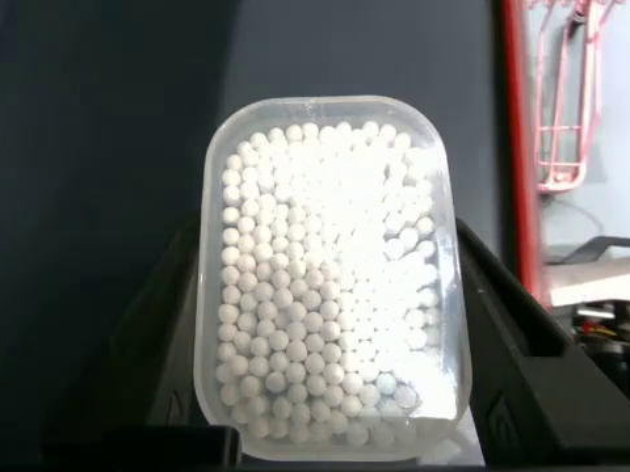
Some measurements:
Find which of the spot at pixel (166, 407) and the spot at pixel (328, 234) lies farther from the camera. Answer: Between the spot at pixel (166, 407) and the spot at pixel (328, 234), the one lying at greater depth is the spot at pixel (328, 234).
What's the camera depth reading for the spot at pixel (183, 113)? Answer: The depth of the spot at pixel (183, 113) is 229 millimetres.
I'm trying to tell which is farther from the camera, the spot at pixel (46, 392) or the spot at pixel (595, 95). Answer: Given the spot at pixel (46, 392) and the spot at pixel (595, 95), the farther one from the lens is the spot at pixel (595, 95).
